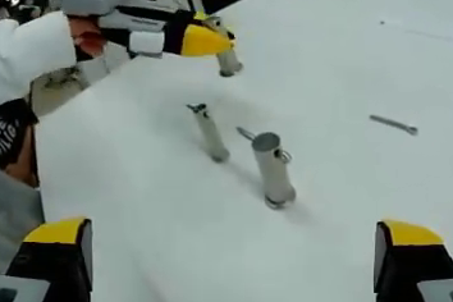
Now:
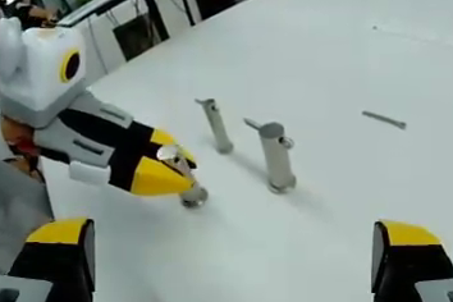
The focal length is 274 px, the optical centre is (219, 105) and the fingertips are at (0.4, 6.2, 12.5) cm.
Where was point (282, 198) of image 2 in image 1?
[280, 214]
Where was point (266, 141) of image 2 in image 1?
[260, 154]
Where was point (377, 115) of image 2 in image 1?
[386, 119]
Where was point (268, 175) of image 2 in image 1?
[264, 189]
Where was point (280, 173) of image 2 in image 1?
[278, 187]
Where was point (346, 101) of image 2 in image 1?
[351, 104]
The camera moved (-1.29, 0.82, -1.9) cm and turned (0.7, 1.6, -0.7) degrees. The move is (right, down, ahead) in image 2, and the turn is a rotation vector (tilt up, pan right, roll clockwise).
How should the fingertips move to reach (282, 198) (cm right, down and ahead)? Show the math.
Same point in image 1: (280, 214)
Lens distortion: large, but it has little effect on this depth
With the camera's turn undone = (280, 214) rotated by (-0.7, -1.6, 0.7) degrees = (271, 218)
Disparity in y = 218 - 198 = 20 px
Pixels from centre = 218 - 105 = 113 px
Depth = (focal length * move down - pixels from centre * move ahead) / disparity = (274 * 0.82 - 113 * (-1.9)) / 20 = (224.68 - (-214.7)) / 20 = 439.38 / 20 = 22.0 cm
Right of the camera ≈ 5.4 cm
Down from the camera ≈ 8.0 cm
From the fingertips = (right, down, depth) - fingertips = (5.4, 8.0, 22.0) - (0.4, 6.2, 12.5) = (5.0, 1.8, 9.5) cm
Between the fingers? no
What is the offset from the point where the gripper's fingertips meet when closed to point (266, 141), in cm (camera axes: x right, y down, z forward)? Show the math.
Same point in image 1: (260, 154)
Lens distortion: small
With the camera's turn undone = (260, 154) rotated by (-0.7, -1.6, 0.7) degrees = (252, 158)
Disparity in y = 158 - 141 = 17 px
Pixels from centre = 158 - 105 = 53 px
Depth = (focal length * move down - pixels from centre * move ahead) / disparity = (274 * 0.82 - 53 * (-1.9)) / 17 = (224.68 - (-100.7)) / 17 = 325.38 / 17 = 19.1 cm
Right of the camera = (x - centre x) * depth / focal length = (266 - 219) * 19.1 / 274 = 3.3 cm
Down from the camera = (y - centre y) * depth / focal length = (141 - 105) * 19.1 / 274 = 2.5 cm
From the fingertips = (right, down, depth) - fingertips = (3.3, 2.5, 19.1) - (0.4, 6.2, 12.5) = (2.9, -3.7, 6.6) cm
Between the fingers? no
